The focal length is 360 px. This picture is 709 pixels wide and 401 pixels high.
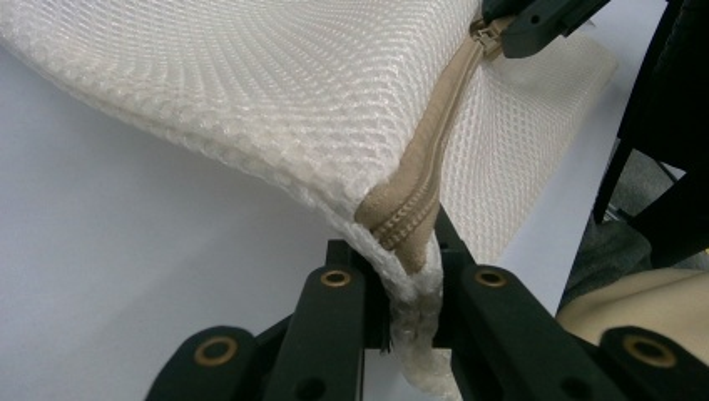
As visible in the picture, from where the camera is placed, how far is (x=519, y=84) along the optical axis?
200mm

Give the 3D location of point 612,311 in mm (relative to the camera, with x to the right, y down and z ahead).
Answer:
(149, 64, 208)

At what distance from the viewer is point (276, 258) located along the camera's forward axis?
123mm

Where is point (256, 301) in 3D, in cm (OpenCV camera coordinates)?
(-3.1, 3.2, 11.3)

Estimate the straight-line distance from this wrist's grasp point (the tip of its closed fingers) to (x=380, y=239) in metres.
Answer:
0.040

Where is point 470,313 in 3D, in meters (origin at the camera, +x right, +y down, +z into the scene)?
(0.020, 0.020, 0.064)

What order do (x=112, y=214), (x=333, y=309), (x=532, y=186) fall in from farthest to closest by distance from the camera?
1. (x=532, y=186)
2. (x=112, y=214)
3. (x=333, y=309)

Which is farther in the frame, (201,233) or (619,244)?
(619,244)

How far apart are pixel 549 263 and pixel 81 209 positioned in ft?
0.558

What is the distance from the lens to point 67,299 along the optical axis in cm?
10.1

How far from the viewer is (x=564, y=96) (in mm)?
209

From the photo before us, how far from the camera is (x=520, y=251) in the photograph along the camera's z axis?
0.146m

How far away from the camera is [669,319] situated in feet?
0.646

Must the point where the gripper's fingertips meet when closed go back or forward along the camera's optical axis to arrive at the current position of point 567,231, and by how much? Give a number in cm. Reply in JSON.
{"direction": "forward", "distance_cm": 5.0}

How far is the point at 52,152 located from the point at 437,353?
136 mm

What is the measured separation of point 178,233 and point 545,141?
164 mm

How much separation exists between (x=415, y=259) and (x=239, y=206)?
0.252 feet

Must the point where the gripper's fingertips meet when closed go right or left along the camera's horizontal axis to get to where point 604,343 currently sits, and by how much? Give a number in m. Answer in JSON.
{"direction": "right", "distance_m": 0.030}

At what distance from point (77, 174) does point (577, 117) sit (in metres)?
0.235

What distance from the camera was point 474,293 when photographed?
0.065 m

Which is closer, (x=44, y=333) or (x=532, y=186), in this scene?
(x=44, y=333)

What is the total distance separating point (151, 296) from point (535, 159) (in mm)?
162

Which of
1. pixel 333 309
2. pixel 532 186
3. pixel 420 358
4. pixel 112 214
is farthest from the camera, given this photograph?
pixel 532 186

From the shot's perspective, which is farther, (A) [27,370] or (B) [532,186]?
(B) [532,186]

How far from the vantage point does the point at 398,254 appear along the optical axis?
7.5 cm

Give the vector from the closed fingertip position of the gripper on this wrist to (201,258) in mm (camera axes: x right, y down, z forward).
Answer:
(-58, 11, 2)

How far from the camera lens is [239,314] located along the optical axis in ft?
0.360
